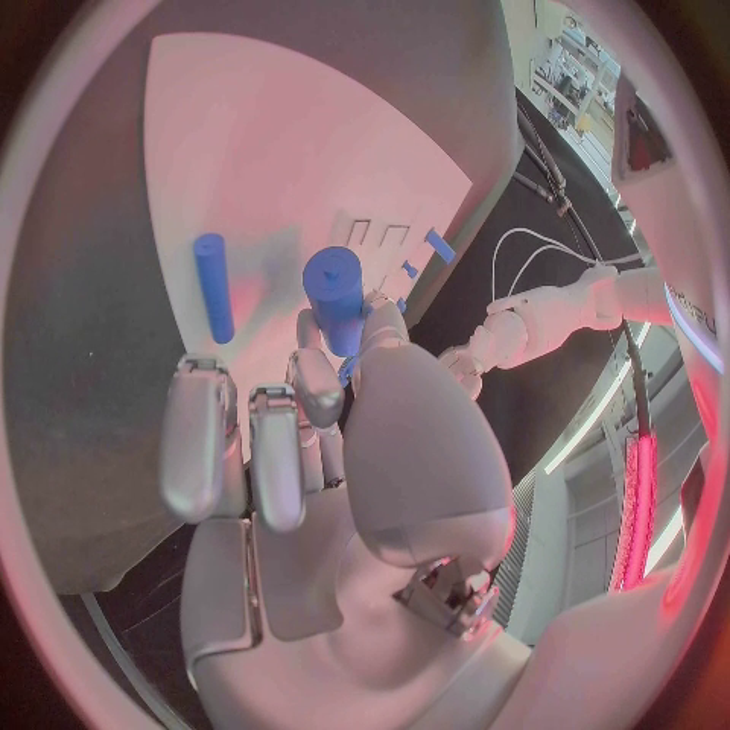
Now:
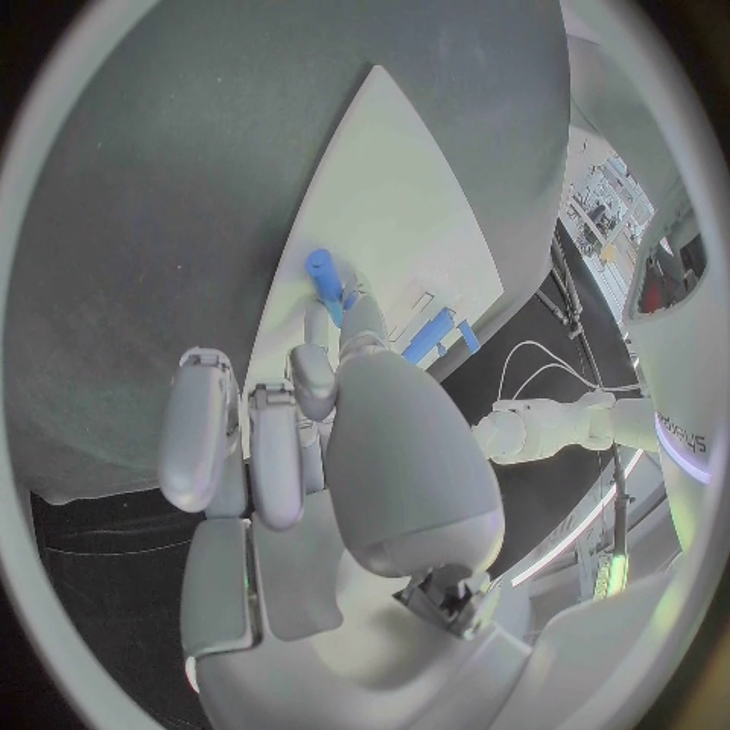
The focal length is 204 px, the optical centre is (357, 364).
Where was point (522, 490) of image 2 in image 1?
[536, 383]
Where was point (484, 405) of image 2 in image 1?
[478, 311]
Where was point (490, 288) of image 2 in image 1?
[454, 186]
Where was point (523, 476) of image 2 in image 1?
[533, 370]
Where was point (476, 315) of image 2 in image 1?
[446, 221]
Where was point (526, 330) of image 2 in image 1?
[511, 217]
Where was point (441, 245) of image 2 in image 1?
[360, 160]
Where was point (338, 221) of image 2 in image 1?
[201, 214]
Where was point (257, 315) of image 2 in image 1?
[180, 345]
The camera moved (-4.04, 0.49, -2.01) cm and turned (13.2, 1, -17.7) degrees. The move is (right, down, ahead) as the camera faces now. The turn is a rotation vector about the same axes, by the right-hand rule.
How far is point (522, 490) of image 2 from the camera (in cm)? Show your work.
Match in image 1: (536, 383)
Lens distortion: too large to triangulate
Depth ≈ 67.5 cm
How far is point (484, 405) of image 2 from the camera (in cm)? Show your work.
Match in image 1: (478, 311)
Lens distortion: too large to triangulate
Depth ≈ 68.8 cm
